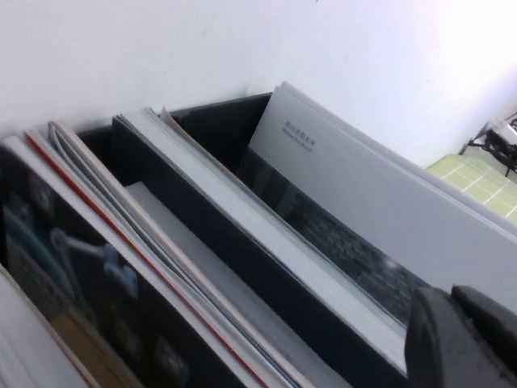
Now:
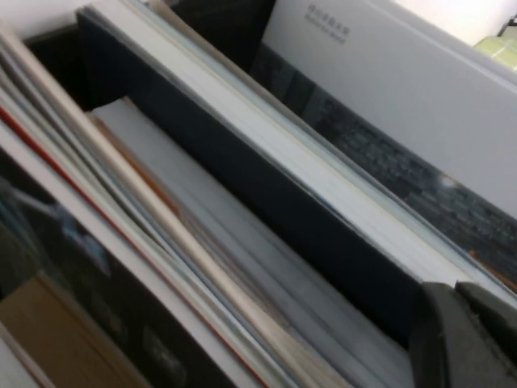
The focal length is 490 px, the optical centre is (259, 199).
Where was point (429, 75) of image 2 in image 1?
[374, 178]
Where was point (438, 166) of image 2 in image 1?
[383, 250]
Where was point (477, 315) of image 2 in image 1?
on the gripper
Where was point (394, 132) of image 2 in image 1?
[349, 221]
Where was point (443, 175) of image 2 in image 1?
[387, 258]
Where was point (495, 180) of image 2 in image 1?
[427, 263]
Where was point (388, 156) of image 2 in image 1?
[345, 241]
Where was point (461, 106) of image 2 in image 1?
[398, 203]
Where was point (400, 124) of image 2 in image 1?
[353, 215]
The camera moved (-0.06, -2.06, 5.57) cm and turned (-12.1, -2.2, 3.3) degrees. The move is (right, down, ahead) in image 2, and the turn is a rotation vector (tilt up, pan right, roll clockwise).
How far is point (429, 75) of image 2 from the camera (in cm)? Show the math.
In image 1: (374, 178)
Lens distortion: small
With the camera's turn undone = (374, 178) rotated by (12.1, 2.2, -3.3) degrees = (394, 64)
Disparity in x = 394 - 429 = -35 px
Pixels from centre = 394 - 259 = 135 px
Depth = (focal length * move right - pixels from centre * move ahead) / disparity = (490 * (-0.06) - 135 * 5.57) / (-35) = (-29.4 - 751.95) / (-35) = -781.35 / (-35) = 22.3 cm
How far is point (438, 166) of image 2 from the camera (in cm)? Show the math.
In image 1: (383, 250)
Lens distortion: small
With the camera's turn undone = (383, 250) rotated by (12.1, 2.2, -3.3) degrees = (403, 138)
Disparity in x = 403 - 438 = -35 px
Pixels from centre = 403 - 259 = 144 px
Depth = (focal length * move right - pixels from centre * move ahead) / disparity = (490 * (-0.06) - 144 * 5.57) / (-35) = (-29.4 - 802.08) / (-35) = -831.48 / (-35) = 23.8 cm
